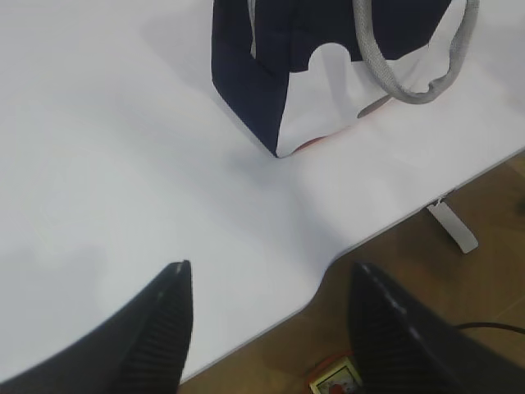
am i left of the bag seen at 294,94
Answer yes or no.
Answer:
yes
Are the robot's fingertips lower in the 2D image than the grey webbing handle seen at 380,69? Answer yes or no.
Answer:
yes
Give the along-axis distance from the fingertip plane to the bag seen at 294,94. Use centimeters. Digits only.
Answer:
29.8
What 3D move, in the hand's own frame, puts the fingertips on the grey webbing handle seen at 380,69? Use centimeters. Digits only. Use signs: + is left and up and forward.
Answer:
(-9.4, 4.3, 25.4)
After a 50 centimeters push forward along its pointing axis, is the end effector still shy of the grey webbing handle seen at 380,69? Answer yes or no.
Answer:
no
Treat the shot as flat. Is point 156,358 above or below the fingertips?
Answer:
below
